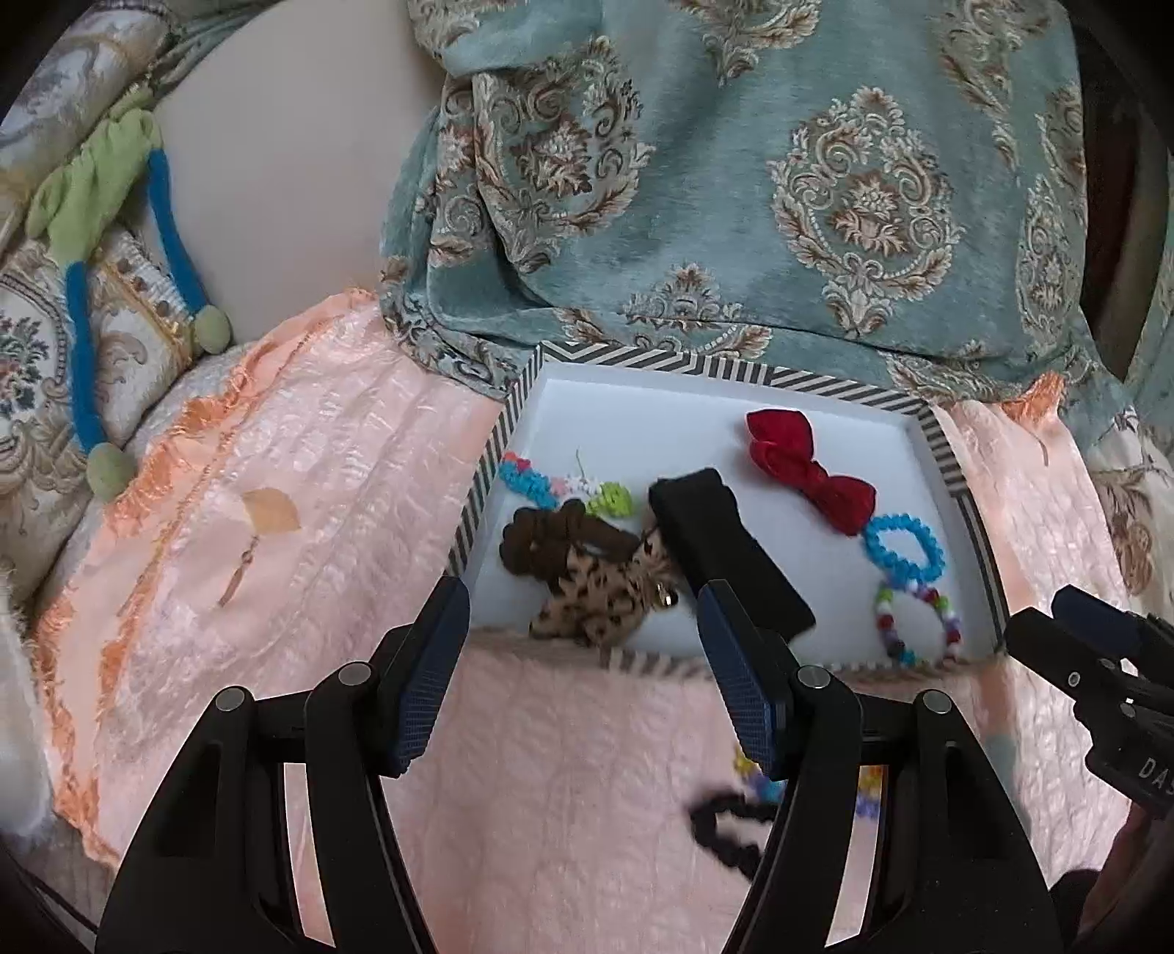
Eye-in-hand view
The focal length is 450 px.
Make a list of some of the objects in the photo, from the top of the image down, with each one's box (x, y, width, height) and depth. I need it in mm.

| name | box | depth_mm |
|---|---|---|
| red velvet bow | [746, 409, 129, 127] | 274 |
| brown scrunchie | [499, 498, 142, 96] | 237 |
| blue beaded bracelet | [862, 513, 83, 76] | 227 |
| multicolored beaded bracelet | [875, 580, 87, 88] | 200 |
| multicolored beaded bracelet | [734, 745, 150, 75] | 147 |
| black scrunchie | [689, 791, 90, 89] | 138 |

